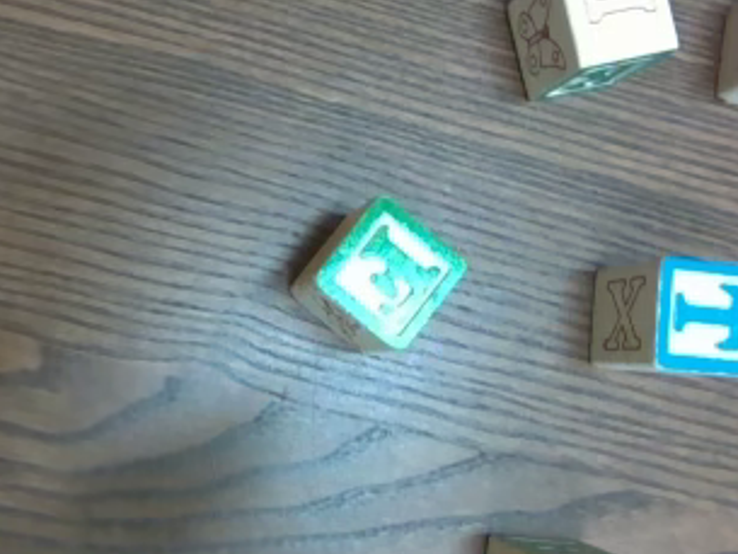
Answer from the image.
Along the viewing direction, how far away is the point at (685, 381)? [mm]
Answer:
Around 264 mm.
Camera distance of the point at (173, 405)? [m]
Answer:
Around 0.217 m.
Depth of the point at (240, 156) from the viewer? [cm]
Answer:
Around 23.1 cm.
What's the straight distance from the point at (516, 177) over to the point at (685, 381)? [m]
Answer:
Around 0.082 m.
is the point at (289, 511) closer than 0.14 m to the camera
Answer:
No.
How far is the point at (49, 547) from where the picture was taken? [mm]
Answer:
Around 202 mm.
